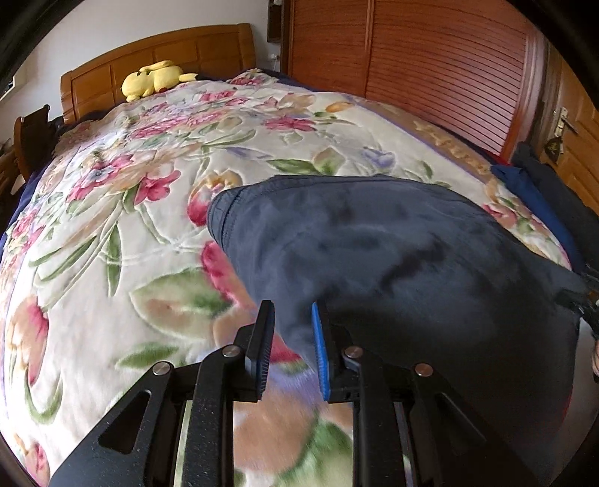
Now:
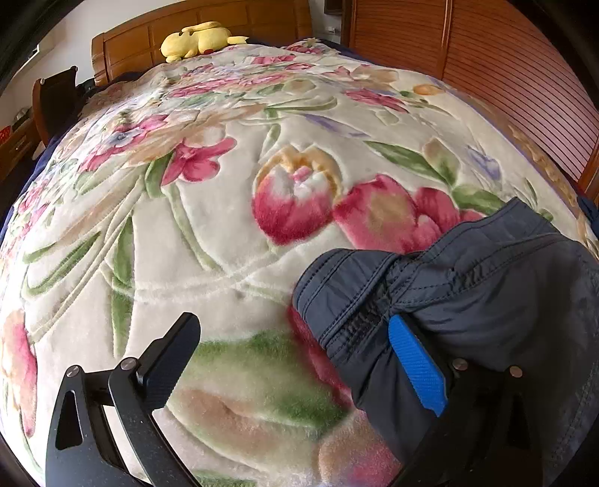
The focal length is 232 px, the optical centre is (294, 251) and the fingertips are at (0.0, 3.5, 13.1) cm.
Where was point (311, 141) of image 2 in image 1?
[227, 167]
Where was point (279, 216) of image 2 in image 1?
[201, 212]
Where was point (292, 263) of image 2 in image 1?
[205, 233]
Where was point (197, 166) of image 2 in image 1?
[156, 191]
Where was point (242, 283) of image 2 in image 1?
[179, 246]
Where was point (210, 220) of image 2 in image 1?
[164, 219]
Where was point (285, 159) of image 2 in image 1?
[209, 180]
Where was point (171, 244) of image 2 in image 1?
[143, 234]
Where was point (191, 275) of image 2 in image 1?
[154, 247]
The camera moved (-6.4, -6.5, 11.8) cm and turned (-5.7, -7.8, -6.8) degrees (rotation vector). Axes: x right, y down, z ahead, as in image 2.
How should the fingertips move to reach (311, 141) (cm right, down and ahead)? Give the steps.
In image 1: (227, 167)
Lens distortion: too large to triangulate
Estimated depth ≈ 23.7 cm
Right of the camera ≈ 1.9 cm
Down from the camera ≈ -12.2 cm
From the fingertips = (right, down, depth) - fingertips = (1.9, -12.2, 23.7) - (0.0, 3.5, 13.1) = (1.9, -15.7, 10.6) cm
Between the fingers? no
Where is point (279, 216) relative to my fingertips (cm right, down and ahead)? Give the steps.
In image 1: (201, 212)
Lens distortion: too large to triangulate
Estimated depth ≈ 17.6 cm
Right of the camera = (x - centre x) * depth / focal length = (279 - 294) * 17.6 / 232 = -1.1 cm
Down from the camera = (y - centre y) * depth / focal length = (216 - 251) * 17.6 / 232 = -2.7 cm
From the fingertips = (right, down, depth) - fingertips = (-1.1, -2.7, 17.6) - (0.0, 3.5, 13.1) = (-1.1, -6.2, 4.5) cm
Between the fingers? no
